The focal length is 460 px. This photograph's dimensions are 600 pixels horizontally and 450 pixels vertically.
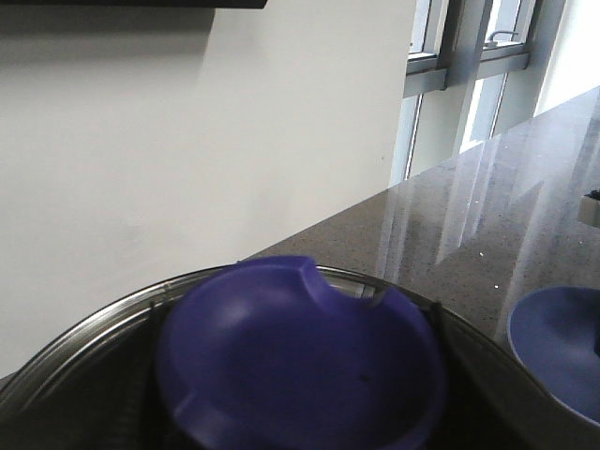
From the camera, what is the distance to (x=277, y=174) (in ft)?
1.861

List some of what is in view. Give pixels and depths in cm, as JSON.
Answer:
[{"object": "big blue knob", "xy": [300, 366], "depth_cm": 9.0}]

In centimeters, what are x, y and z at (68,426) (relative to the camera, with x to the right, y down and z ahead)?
(-3.1, 3.0, 6.3)

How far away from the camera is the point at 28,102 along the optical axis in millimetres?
338

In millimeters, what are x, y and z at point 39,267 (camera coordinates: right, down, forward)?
(-216, 51, 386)

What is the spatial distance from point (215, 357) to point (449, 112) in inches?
61.31

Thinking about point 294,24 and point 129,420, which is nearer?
point 129,420

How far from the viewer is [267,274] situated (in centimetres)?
10.2

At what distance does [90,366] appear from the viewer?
0.262 feet

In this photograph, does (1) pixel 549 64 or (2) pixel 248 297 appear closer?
(2) pixel 248 297

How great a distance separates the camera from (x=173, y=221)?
47.2cm

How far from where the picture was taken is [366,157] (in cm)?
70.5

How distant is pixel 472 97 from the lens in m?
1.507

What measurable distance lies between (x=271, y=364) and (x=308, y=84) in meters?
0.494

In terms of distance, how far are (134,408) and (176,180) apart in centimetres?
39.4

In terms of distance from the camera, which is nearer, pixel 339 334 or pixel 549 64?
pixel 339 334

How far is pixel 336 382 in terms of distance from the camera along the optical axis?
0.088 meters

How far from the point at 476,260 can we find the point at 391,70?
0.958ft
